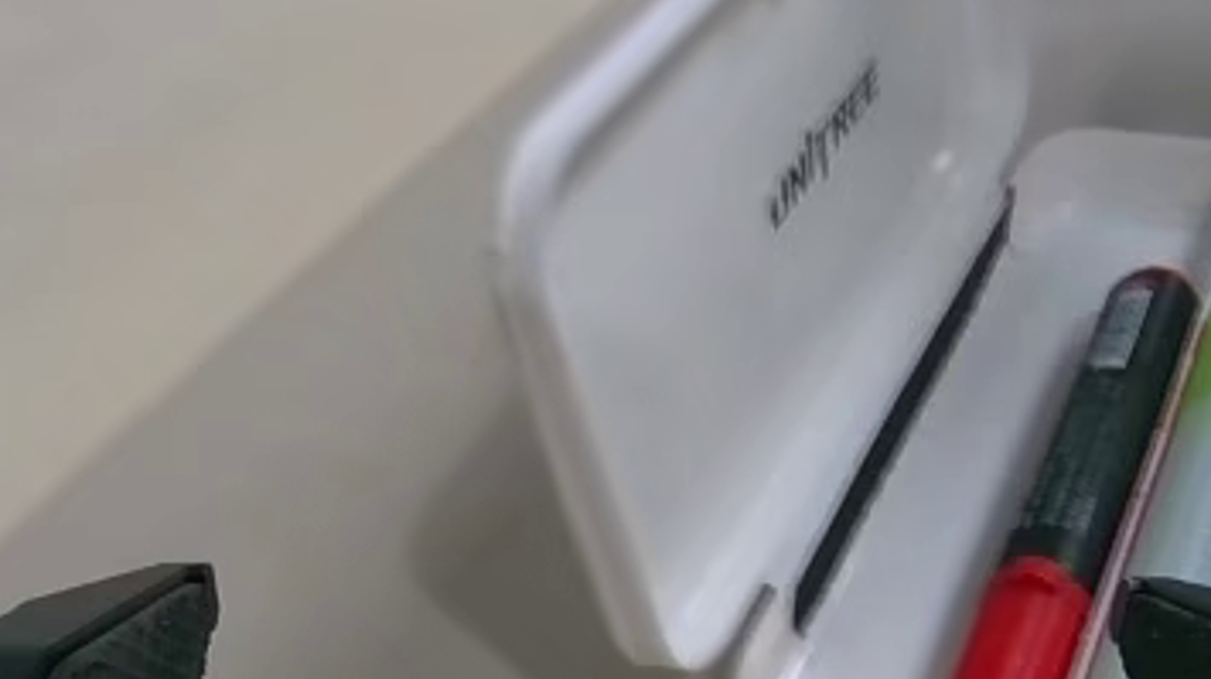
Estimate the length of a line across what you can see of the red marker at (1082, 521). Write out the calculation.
Actual size ≈ 1.4 cm
Opposite edges: (1027, 500), (1113, 533)
Size in pixels = √((1113 − 1027)² + (533 − 500)²) = 92 px
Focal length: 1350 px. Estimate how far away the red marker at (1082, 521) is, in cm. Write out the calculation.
Distance = focal length × actual size ÷ size in pixels = 1350 × 1.4 ÷ 92 = 20.5 cm
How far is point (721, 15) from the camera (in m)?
0.185
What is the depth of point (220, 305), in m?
0.337
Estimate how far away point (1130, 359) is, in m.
0.241
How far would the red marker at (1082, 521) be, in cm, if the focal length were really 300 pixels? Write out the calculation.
Distance = focal length × actual size ÷ size in pixels = 300 × 1.4 ÷ 92 = 4.6 cm
